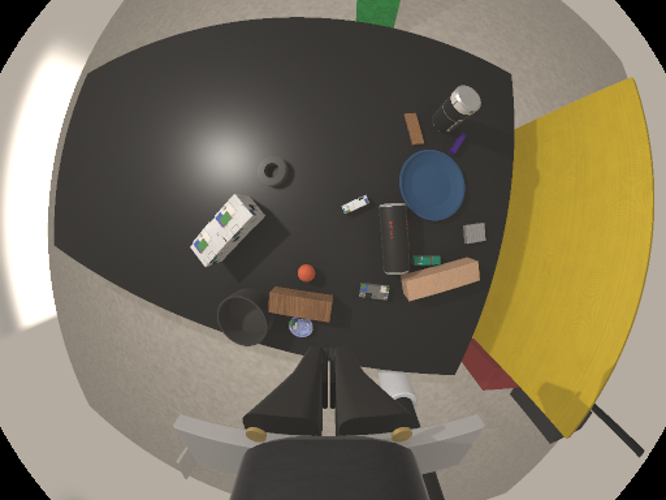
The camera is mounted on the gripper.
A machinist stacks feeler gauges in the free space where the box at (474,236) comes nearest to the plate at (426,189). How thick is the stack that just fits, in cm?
3.9 cm.
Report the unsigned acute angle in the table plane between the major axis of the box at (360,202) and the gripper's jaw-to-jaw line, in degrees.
26°.
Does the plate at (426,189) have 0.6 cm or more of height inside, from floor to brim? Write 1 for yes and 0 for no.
1
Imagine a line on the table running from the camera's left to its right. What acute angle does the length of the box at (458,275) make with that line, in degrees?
14°.
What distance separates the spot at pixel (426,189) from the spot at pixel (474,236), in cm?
14.8 cm.
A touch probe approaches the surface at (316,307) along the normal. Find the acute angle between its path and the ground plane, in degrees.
88°.
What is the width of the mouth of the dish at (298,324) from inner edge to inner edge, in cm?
4.6 cm.
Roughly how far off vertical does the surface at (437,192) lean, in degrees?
90°.
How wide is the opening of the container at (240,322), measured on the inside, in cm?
11.0 cm.
